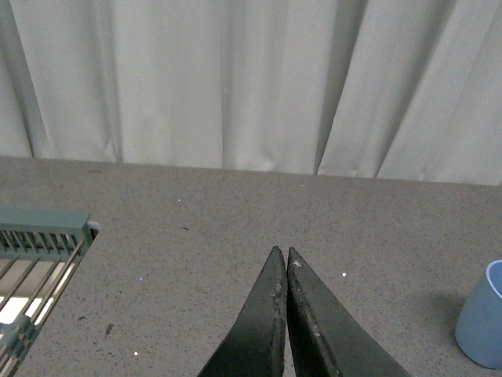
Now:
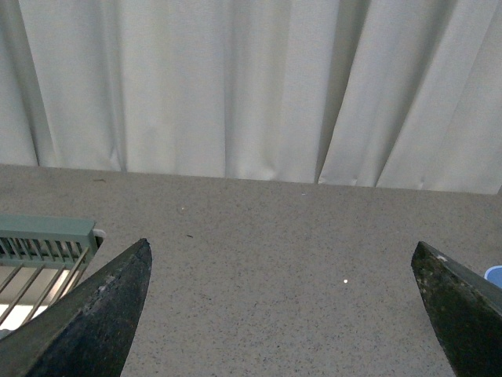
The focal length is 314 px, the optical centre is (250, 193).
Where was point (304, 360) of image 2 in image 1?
hidden
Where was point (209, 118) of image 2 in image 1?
[205, 107]
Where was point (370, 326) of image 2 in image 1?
[368, 320]
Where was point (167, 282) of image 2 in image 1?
[162, 275]
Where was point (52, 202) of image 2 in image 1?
[47, 194]
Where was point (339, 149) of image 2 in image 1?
[339, 140]
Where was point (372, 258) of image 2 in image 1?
[371, 251]
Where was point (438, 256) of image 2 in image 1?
on the gripper
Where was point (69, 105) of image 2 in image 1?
[62, 95]
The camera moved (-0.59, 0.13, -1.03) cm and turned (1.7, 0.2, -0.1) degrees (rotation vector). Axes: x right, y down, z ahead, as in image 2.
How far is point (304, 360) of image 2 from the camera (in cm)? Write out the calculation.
Same point in image 1: hidden, so can't triangulate
Estimated depth ≈ 35.4 cm
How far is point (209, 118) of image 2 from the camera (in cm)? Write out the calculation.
Same point in image 1: (205, 107)
Lens distortion: small
Without the rotation = (205, 107) rotated by (-1.7, -0.2, 0.1) degrees = (204, 117)
Shift in x = 204 − 209 = -5 px, too small to triangulate
Estimated depth ≈ 58.4 cm
